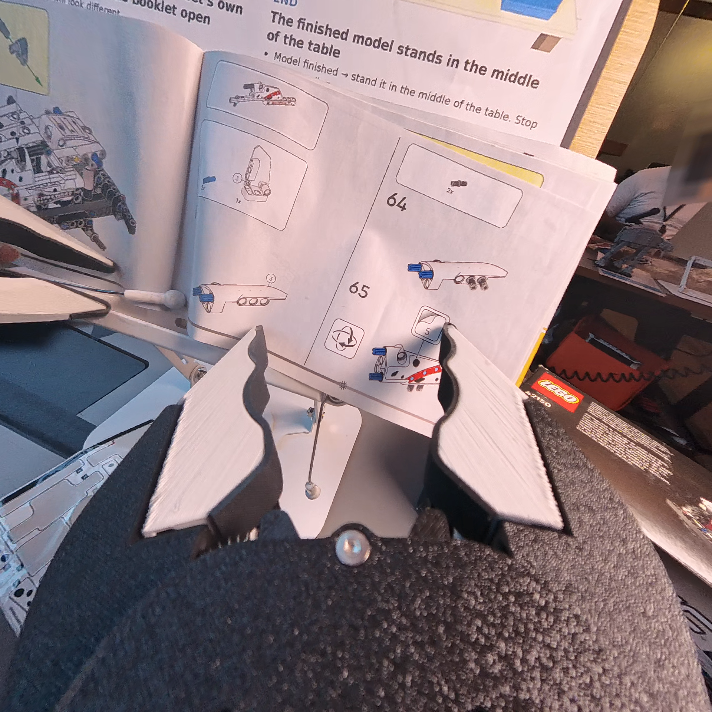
I want the one farther from the camera, the spot at pixel (49, 160) or the spot at pixel (389, 174).

Comparing how far the spot at pixel (49, 160) and the spot at pixel (389, 174) are from the camera, the farther is the spot at pixel (49, 160).

Which is the more faraway one, the spot at pixel (517, 468) or the spot at pixel (422, 146)?

In this photo, of the spot at pixel (517, 468) and the spot at pixel (422, 146), the more distant one is the spot at pixel (422, 146).

I'd like the distance from the camera to the spot at pixel (7, 637).

The camera sees the spot at pixel (7, 637) at a depth of 17.6 centimetres.

At what distance from the camera does the spot at pixel (232, 254) appear?

The spot at pixel (232, 254) has a depth from the camera of 14.2 centimetres.

Guess how far the spot at pixel (148, 247) is from the lens.

The distance between the lens and the spot at pixel (148, 247) is 15.5 centimetres.

Please determine how far apart the spot at pixel (232, 254) and the spot at pixel (148, 247) are.

In the real scene, the spot at pixel (232, 254) and the spot at pixel (148, 247) are separated by 5.2 centimetres, point to point.

